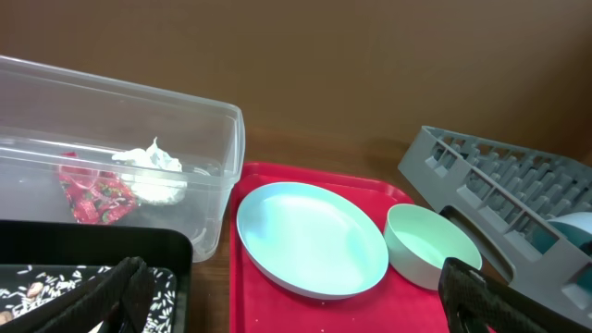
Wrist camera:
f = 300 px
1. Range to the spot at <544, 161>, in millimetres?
709
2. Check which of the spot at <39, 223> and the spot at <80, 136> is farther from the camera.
spot at <80, 136>
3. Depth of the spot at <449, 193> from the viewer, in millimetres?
507
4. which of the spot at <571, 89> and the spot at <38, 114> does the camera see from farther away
spot at <571, 89>
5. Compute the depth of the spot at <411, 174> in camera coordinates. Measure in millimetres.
600
